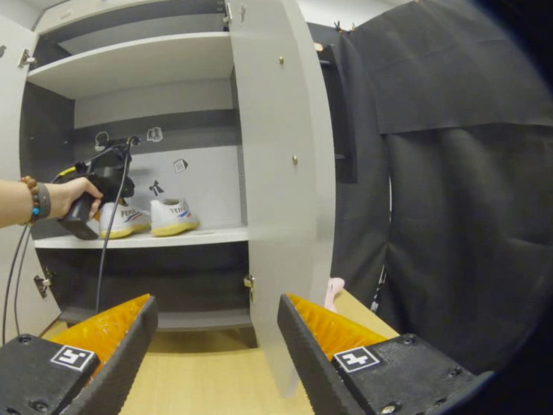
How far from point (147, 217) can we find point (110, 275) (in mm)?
281

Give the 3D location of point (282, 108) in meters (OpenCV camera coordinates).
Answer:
(0.010, -0.099, 0.198)

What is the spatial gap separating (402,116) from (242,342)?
1130 millimetres

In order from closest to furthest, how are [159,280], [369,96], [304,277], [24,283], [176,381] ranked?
[304,277] < [24,283] < [176,381] < [159,280] < [369,96]

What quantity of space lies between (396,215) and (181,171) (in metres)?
0.967

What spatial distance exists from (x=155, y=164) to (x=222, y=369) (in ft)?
2.053

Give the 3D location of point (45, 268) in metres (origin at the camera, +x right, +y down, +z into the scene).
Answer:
(-0.482, 0.157, 0.318)

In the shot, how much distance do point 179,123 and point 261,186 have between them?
1.508ft

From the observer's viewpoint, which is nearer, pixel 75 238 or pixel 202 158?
pixel 75 238

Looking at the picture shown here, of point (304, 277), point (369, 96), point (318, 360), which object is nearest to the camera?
point (318, 360)

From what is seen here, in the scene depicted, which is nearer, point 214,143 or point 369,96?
point 214,143

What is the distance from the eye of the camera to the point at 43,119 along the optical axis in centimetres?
33.1

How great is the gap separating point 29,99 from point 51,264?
45.3cm

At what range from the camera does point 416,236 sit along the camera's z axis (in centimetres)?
95.1

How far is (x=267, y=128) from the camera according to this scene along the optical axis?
25.0 centimetres

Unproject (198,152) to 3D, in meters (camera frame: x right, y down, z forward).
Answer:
(-0.215, -0.176, 0.633)

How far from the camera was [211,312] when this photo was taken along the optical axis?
44.5cm

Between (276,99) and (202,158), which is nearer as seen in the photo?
(276,99)

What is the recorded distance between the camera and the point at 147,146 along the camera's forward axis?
0.591m

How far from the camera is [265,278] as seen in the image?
31.6 centimetres

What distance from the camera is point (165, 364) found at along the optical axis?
374 mm

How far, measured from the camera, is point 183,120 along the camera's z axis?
60.7 cm

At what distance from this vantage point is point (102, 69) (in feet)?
1.193
